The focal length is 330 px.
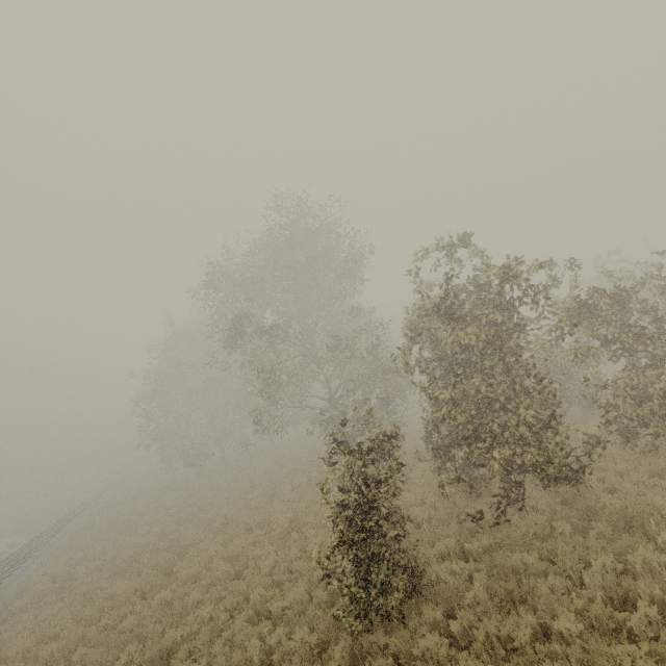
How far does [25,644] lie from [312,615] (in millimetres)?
9841

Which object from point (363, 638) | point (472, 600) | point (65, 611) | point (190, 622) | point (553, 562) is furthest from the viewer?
point (65, 611)

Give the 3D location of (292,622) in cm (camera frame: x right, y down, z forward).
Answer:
(-90, 650, 747)

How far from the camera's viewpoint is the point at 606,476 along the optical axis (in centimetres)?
973

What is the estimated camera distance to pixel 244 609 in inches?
347

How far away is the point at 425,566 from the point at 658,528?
4.89 meters

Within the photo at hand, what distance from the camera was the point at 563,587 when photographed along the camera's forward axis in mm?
6055

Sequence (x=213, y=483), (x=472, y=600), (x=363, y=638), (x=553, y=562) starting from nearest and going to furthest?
(x=472, y=600)
(x=363, y=638)
(x=553, y=562)
(x=213, y=483)

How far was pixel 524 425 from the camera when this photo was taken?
730cm

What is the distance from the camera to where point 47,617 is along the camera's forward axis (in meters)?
12.0

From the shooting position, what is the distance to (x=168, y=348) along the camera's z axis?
33.9 metres

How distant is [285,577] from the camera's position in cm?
948

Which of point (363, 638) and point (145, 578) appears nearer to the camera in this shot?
point (363, 638)

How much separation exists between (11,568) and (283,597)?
21558mm

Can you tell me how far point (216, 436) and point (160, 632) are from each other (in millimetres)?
30797

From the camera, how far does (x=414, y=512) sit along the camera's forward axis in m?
10.6

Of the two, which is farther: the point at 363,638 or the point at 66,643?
the point at 66,643

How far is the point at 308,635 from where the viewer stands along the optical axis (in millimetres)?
6816

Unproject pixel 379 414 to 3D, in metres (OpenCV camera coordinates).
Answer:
(2.59, 4.57, 18.64)

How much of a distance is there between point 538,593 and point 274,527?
965cm

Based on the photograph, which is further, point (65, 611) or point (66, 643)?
point (65, 611)

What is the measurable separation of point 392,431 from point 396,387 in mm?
11004

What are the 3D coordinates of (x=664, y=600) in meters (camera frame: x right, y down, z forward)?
(5.26, 4.25, 5.29)
